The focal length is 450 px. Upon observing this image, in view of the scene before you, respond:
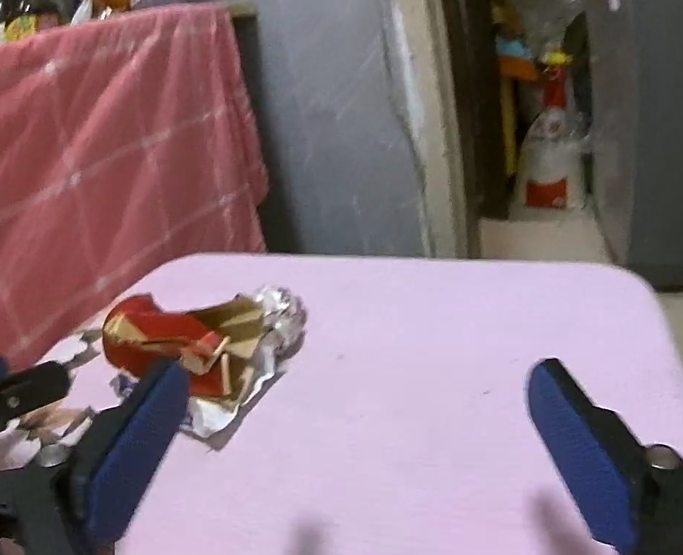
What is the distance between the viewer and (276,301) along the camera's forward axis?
0.297 metres

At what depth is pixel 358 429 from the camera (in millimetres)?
221

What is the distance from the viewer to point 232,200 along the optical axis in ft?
1.849

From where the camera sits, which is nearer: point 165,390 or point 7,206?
point 165,390

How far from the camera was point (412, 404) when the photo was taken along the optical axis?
22.9 centimetres

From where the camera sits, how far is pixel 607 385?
0.202 metres

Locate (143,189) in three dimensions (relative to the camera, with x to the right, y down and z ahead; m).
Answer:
(-0.205, -0.088, 0.428)

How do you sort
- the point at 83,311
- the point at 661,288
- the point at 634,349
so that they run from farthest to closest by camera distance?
the point at 661,288
the point at 83,311
the point at 634,349

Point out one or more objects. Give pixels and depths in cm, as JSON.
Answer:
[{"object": "pink checked cloth", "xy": [28, 158], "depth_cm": 30.2}, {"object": "tabletop", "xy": [431, 407], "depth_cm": 22.3}]

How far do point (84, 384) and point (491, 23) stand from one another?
4.393 ft

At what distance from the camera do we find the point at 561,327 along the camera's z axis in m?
0.251

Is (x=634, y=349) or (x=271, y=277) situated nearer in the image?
(x=634, y=349)

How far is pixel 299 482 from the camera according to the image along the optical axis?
19.7 cm

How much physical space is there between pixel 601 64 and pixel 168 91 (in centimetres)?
105.5

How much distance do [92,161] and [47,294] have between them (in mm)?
128

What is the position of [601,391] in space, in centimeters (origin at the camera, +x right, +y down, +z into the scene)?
(13.2, 6.1, 19.9)

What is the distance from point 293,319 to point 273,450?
0.306 feet

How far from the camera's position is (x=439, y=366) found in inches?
9.82
